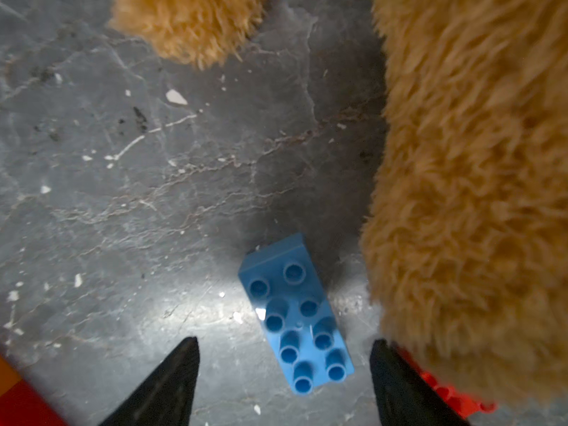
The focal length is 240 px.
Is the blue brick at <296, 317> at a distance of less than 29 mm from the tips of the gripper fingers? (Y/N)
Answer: Y
